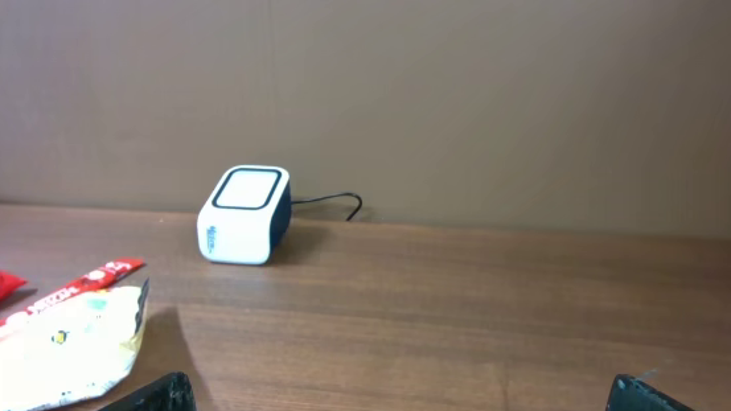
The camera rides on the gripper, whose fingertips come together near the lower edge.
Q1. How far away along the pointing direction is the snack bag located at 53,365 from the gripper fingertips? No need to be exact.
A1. Around 17 cm forward.

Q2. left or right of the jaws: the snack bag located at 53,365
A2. My answer: left.

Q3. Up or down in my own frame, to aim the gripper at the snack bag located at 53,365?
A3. The gripper should go down.

